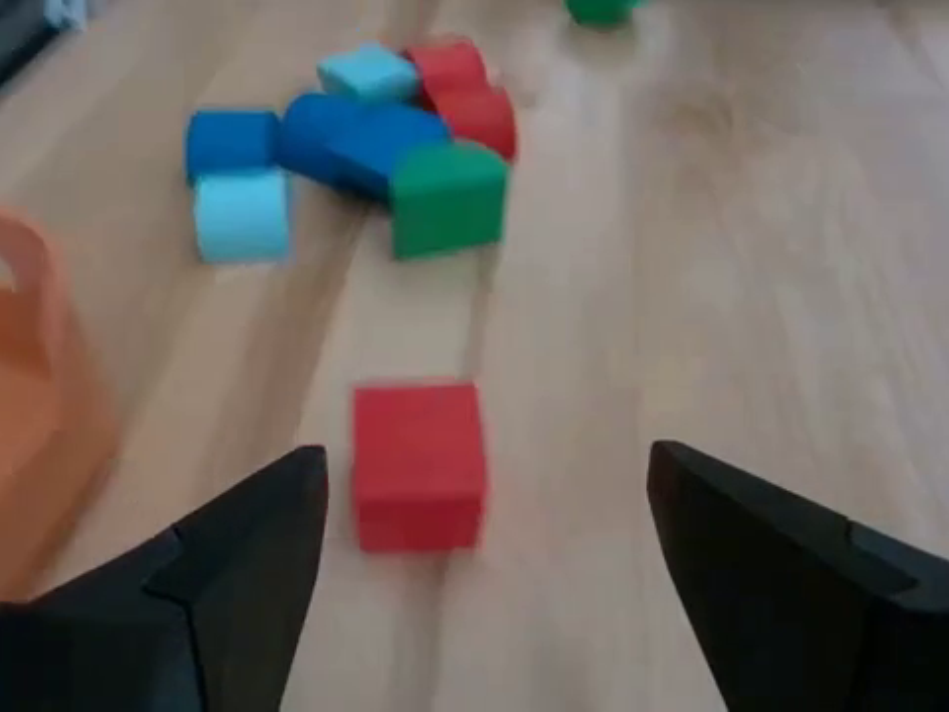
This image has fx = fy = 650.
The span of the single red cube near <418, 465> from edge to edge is 3 centimeters.
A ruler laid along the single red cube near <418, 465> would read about 4 centimeters.
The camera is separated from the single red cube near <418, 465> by 14 centimeters.
